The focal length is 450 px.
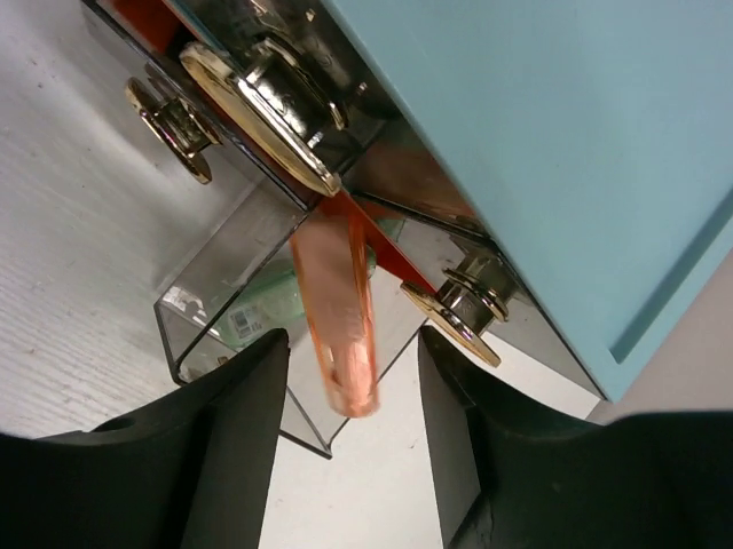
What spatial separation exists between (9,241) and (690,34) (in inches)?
8.76

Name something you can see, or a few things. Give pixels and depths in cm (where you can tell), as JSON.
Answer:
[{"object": "desk", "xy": [69, 276], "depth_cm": 18.2}, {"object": "clear drawer", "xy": [218, 285]}, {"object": "teal box", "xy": [549, 137], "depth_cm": 8.8}]

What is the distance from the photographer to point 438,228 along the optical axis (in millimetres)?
109

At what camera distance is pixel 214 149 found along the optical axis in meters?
0.194

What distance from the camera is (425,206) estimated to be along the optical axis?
0.344 feet

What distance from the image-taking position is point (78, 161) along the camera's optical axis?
0.172 metres

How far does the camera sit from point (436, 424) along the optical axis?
10.5 cm

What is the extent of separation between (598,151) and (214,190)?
15.7 centimetres

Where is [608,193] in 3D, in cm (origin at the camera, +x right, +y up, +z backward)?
(5.6, 2.0, -10.4)

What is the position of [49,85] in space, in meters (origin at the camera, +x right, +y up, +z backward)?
(-0.114, 0.069, -0.160)

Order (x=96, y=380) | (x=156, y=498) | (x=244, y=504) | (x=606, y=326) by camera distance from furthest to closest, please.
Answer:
(x=96, y=380) > (x=606, y=326) > (x=244, y=504) > (x=156, y=498)

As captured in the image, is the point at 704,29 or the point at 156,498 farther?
the point at 704,29

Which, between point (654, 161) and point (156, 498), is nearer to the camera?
point (156, 498)

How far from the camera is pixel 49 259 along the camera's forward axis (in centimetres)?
17.7

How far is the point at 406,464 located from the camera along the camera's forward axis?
32.8 cm

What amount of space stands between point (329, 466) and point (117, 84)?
239 mm

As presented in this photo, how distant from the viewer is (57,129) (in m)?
0.165

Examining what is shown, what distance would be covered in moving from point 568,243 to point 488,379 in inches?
1.41
